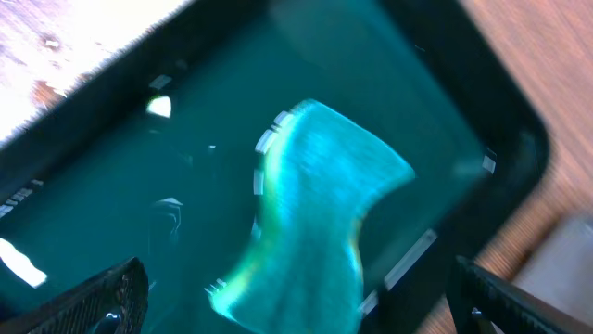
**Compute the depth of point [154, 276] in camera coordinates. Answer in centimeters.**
Point [154, 276] sits about 15.8 cm away.

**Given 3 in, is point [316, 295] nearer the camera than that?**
Nope.

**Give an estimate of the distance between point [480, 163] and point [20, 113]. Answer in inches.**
Approximately 10.3 in.

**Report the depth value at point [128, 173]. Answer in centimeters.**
Looks like 15.4 cm.

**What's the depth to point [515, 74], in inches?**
That's 8.4 in.

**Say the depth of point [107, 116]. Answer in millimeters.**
It's 141 mm away.

